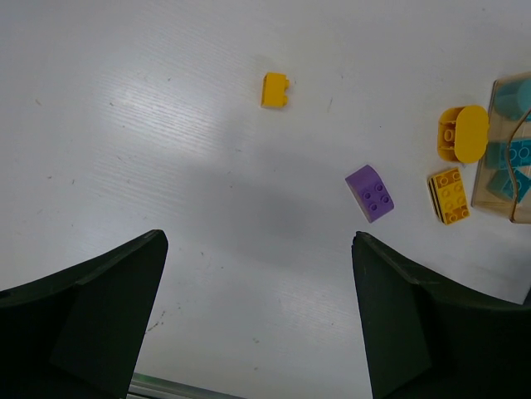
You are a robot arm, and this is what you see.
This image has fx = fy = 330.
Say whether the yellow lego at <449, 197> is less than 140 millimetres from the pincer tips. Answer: no
